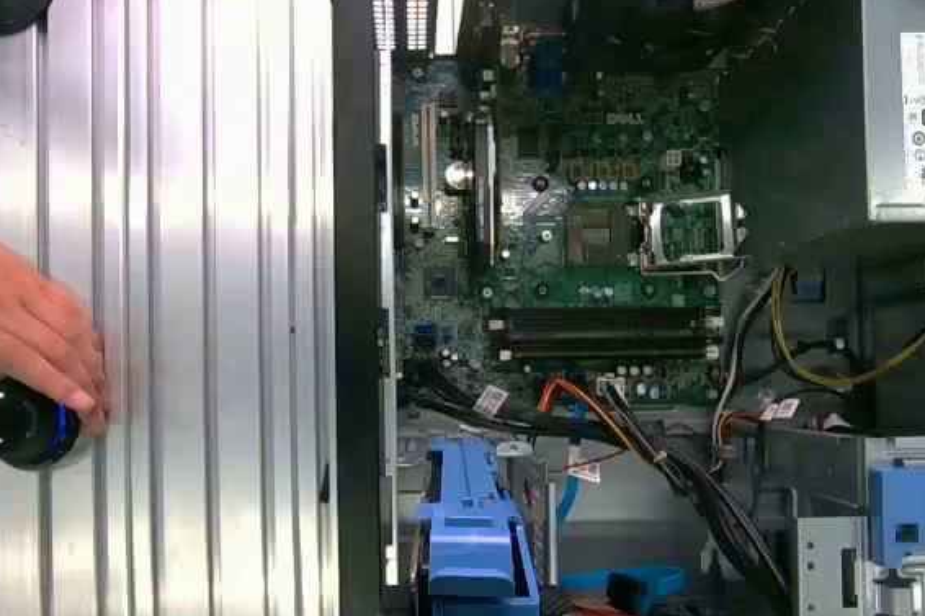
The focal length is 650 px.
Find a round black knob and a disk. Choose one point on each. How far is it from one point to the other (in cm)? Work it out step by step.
Round black knob: at (17, 425), depth ≈ 40.6 cm
Disk: at (479, 589), depth ≈ 13.1 cm
Gap across the image ≈ 27.0 cm
Depth gap = 40.6 − 13.1 = 27.5 cm
Straight-line distance = √(gap across the image² + depth gap²) = √(27.0² + 27.5²) = 38.5 cm
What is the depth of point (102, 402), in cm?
45.0
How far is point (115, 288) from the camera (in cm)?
46.6
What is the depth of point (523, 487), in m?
0.324
